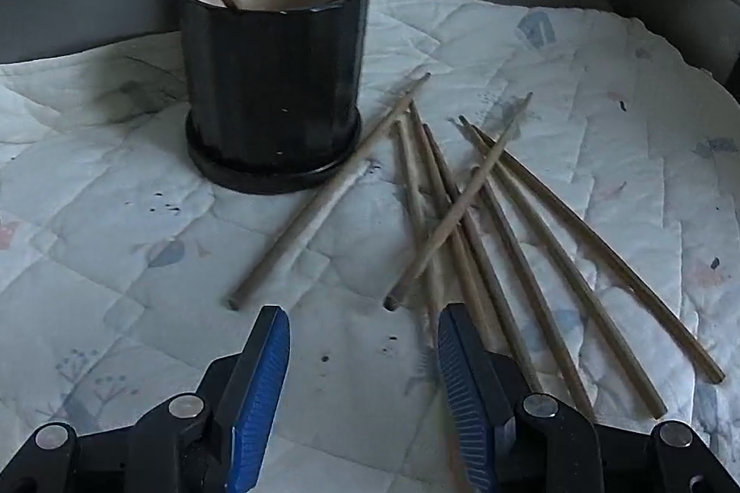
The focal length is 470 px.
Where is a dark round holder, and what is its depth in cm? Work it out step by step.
Position in the image: (275, 121)
Opposite edges: (186, 79), (358, 89)
Span in pixels = √((358 - 186)² + (89 - 79)²) = 172 px
Real span ≈ 9.5 cm
Distance from the camera = focal length × real span / span in pixels = 470 × 9.5 / 172 = 26.0 cm
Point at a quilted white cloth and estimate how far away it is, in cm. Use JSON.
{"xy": [43, 262], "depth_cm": 21.2}
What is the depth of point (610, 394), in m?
0.19
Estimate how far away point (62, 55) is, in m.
0.27
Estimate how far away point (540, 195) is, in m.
0.29
